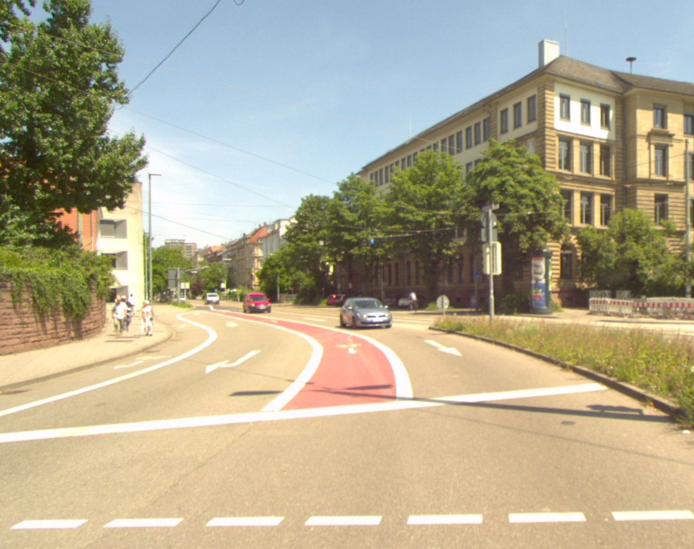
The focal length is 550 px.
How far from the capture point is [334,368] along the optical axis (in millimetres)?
13263

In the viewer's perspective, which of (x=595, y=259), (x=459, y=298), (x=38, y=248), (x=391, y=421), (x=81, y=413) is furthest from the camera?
(x=459, y=298)

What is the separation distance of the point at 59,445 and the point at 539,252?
33.0 m

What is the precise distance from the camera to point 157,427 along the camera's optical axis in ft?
26.8

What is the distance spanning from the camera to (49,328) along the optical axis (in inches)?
803

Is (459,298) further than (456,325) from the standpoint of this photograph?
Yes

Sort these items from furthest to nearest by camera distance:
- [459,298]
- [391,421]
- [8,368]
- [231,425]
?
[459,298] → [8,368] → [231,425] → [391,421]

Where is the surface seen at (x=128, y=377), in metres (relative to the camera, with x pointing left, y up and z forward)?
(4.82, -2.43, 14.19)

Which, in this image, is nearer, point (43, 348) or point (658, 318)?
point (43, 348)

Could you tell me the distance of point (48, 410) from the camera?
10340 millimetres

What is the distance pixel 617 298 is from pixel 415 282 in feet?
109

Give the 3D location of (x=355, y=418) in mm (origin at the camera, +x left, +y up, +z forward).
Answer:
(-196, -2008, 7706)

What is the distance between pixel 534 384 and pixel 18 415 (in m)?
8.41

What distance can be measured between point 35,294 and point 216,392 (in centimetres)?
1094

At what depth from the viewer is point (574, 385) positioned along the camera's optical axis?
8.70 metres

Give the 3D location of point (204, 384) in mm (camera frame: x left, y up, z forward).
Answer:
(2665, -2248, 11878)

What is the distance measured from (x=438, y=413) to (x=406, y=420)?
0.53 meters

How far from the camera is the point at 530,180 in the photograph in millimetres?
35421

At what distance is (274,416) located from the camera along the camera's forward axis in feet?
26.9

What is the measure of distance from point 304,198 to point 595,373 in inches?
2929

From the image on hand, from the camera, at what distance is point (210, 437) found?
7304 millimetres

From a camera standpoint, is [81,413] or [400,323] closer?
[81,413]

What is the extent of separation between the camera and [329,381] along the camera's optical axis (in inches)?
441
